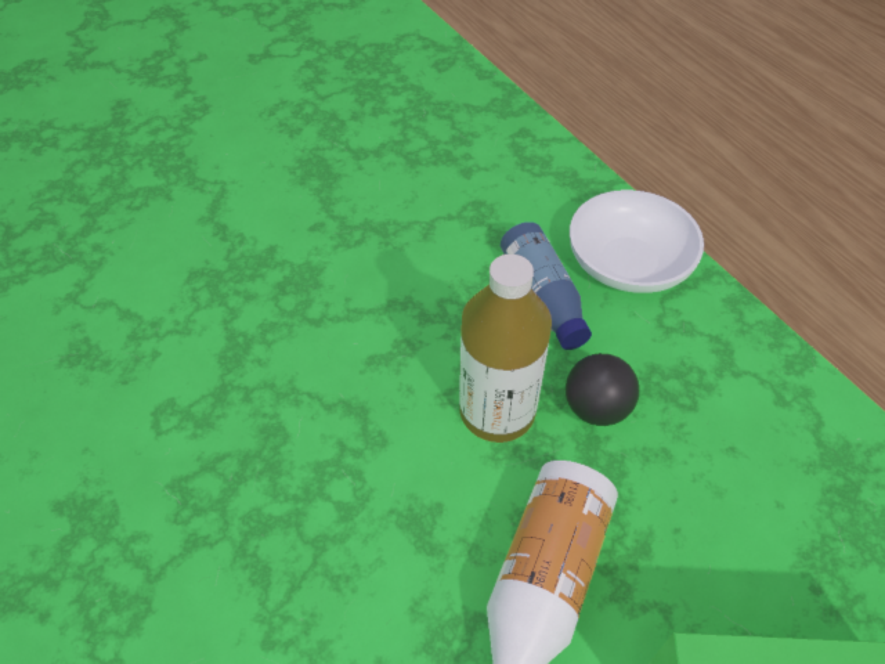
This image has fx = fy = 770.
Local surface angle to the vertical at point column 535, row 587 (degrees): 85
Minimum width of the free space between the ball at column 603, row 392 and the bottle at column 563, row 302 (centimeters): 3.0
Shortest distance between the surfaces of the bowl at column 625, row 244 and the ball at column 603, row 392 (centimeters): 9.1
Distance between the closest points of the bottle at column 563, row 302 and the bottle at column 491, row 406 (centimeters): 4.6
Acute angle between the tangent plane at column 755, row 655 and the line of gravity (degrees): 90
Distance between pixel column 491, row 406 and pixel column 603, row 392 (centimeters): 9.2
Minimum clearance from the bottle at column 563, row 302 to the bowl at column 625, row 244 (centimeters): 1.7
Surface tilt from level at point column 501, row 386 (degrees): 90
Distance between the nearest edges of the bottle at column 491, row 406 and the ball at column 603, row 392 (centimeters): 2.2
